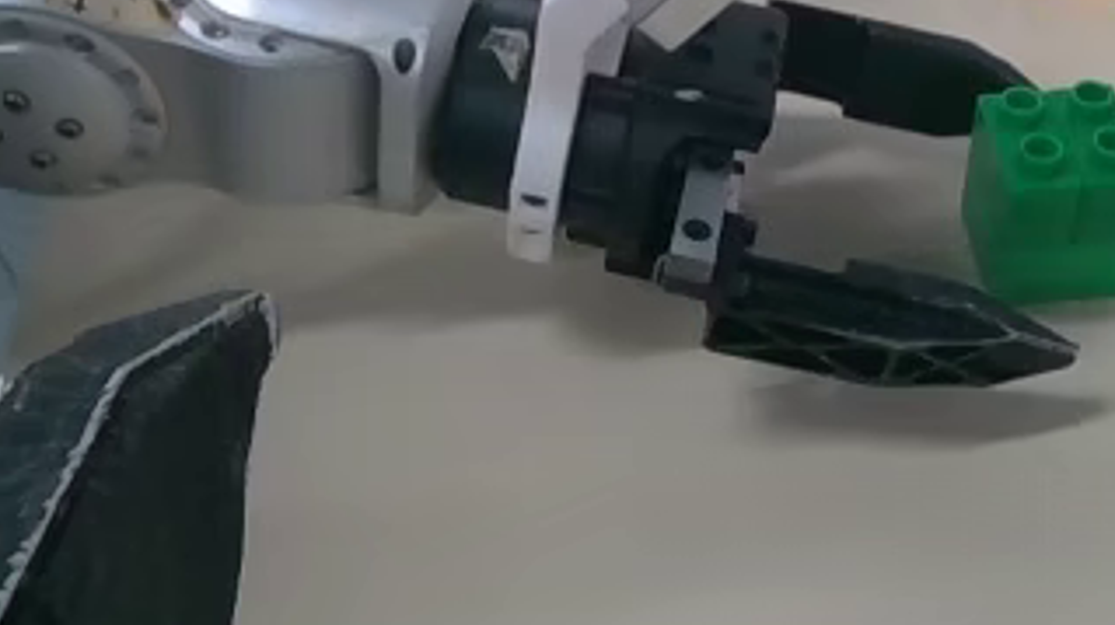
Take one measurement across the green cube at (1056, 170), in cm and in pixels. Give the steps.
True size: about 4.4 cm
Endpoints: (1051, 91), (1065, 296)
Size in pixels = sqrt((1065 - 1051)^2 + (296 - 91)^2) = 205 px
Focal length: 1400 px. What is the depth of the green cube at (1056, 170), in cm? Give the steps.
Distance = focal length * true size / size in pixels = 1400 * 4.4 / 205 = 30.0 cm
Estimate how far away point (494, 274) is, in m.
0.321
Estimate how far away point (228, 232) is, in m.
0.336
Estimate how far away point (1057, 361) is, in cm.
27.7
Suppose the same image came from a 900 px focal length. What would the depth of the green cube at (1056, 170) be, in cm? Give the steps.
Distance = focal length * true size / size in pixels = 900 * 4.4 / 205 = 19.3 cm
